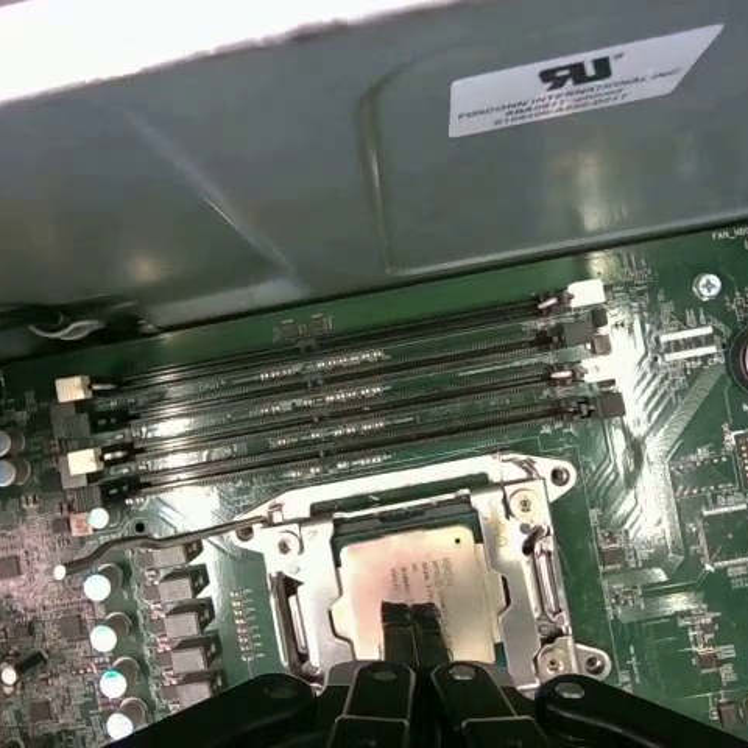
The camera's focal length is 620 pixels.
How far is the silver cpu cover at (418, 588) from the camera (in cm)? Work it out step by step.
Real size ≈ 8.2 cm
Opposite edges: (274, 615), (558, 564)
Apparent size = √((558 - 274)² + (615 - 564)²) = 289 px
Distance from the camera = focal length × real size / apparent size = 620 × 8.2 / 289 = 17.6 cm
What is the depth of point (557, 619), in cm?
17.3
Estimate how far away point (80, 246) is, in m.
0.108
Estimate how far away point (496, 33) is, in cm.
6.1
